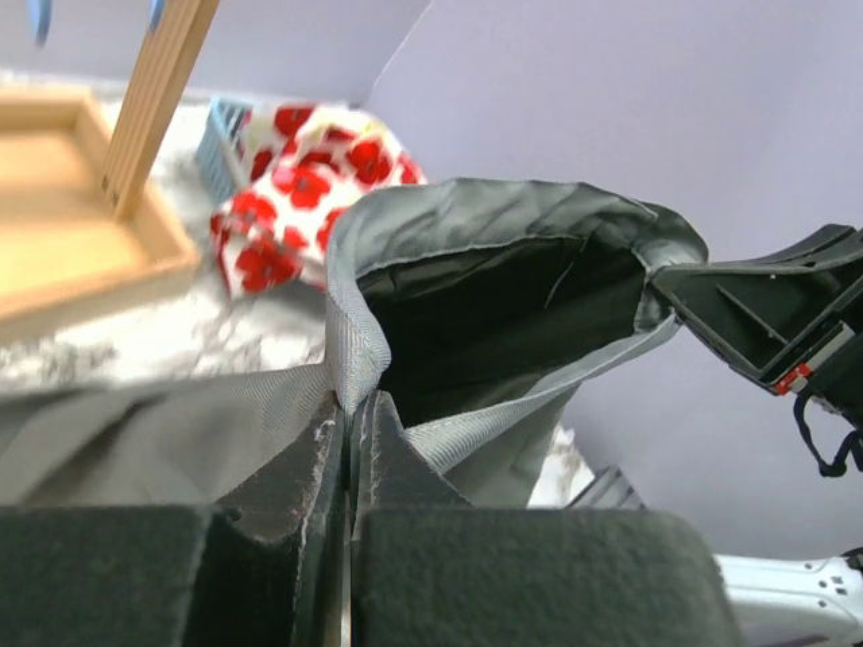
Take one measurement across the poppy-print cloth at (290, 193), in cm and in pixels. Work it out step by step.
Physical span ≈ 23.7 cm
Endpoints: (219, 268), (367, 114)
Span in the image = √((367 - 219)² + (268 - 114)²) = 214 px
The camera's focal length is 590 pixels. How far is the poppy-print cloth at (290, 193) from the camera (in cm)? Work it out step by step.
Distance = focal length · physical span / span in the image = 590 · 23.7 / 214 = 65.3 cm
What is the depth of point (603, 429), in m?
0.893
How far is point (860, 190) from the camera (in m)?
0.635
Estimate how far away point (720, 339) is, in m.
0.326
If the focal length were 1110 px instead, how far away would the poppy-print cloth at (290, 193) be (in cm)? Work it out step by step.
Distance = focal length · physical span / span in the image = 1110 · 23.7 / 214 = 122.9 cm
